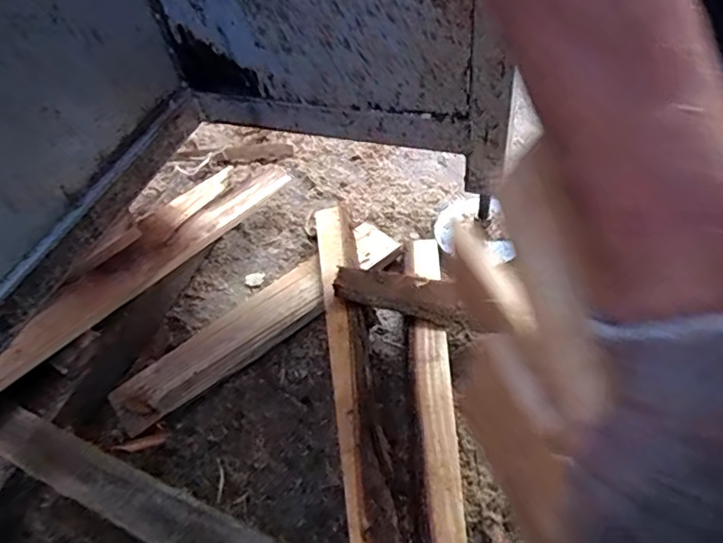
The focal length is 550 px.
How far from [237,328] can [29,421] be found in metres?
0.197

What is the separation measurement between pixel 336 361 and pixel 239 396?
0.113 meters

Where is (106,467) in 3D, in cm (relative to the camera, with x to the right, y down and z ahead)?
(-20.5, 15.8, 45.0)

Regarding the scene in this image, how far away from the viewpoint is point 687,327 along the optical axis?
160mm

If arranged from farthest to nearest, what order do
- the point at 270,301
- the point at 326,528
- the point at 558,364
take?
1. the point at 270,301
2. the point at 326,528
3. the point at 558,364

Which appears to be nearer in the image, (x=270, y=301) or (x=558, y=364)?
(x=558, y=364)

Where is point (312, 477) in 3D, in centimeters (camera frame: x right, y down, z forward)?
(-4.4, 18.4, 49.0)

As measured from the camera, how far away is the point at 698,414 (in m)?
0.159

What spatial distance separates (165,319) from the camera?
2.055 ft

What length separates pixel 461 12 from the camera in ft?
1.463

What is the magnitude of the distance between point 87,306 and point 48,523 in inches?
7.49

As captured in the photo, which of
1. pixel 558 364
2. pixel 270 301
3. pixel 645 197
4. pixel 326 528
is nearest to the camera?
pixel 645 197

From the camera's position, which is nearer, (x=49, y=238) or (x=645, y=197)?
(x=645, y=197)

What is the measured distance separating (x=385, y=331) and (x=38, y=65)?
0.384 meters

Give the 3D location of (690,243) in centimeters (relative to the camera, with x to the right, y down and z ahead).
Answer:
(10.2, -0.9, 16.4)

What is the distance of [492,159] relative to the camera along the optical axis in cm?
53.8

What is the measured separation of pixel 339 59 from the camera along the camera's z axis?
512 millimetres

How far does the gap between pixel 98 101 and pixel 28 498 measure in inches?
13.84

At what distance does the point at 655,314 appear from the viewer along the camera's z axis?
0.557ft

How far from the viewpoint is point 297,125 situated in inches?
23.19

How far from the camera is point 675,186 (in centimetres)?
16.7
